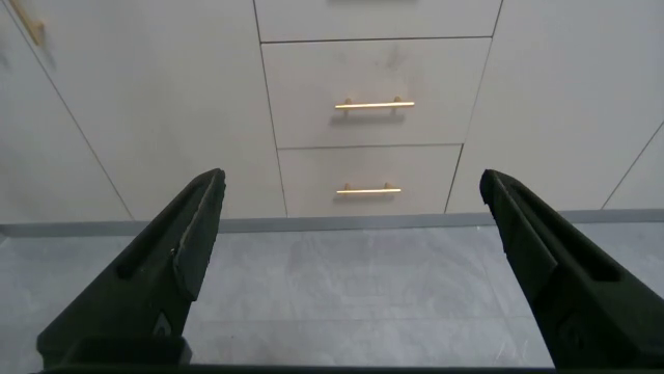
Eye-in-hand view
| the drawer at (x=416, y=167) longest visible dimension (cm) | 39.1 |
